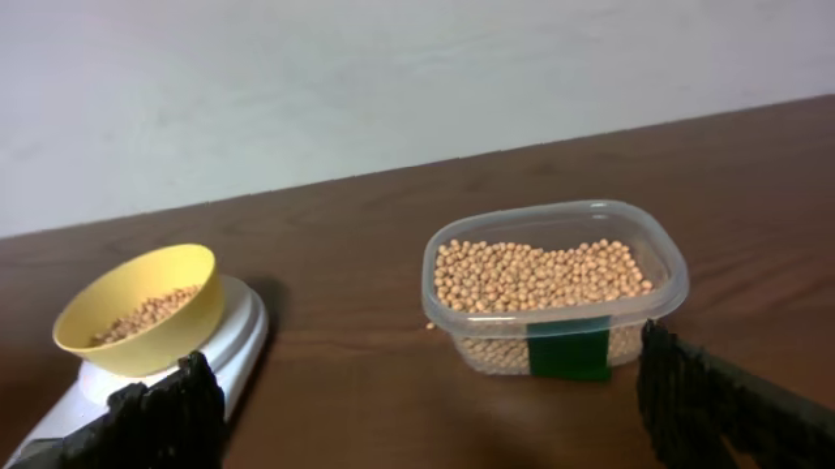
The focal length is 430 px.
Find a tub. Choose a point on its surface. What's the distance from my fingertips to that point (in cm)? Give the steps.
Where the fingertips would meet: at (412, 387), depth ~ 9.5 cm
Tub: at (555, 285), depth ~ 29.5 cm
Ahead = object depth - fingertip depth = 29.5 - 9.5 = 20.0 cm
Right of the fingertips ~ 9.9 cm
Down from the fingertips ~ 0.2 cm
Total distance = sqrt(ahead**2 + right**2 + down**2) = sqrt(20.0**2 + 9.9**2 + 0.2**2) = 22.3 cm
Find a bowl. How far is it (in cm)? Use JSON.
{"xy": [137, 309], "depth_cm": 36.8}
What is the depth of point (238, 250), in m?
0.53
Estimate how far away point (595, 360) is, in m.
0.26
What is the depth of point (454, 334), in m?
0.25
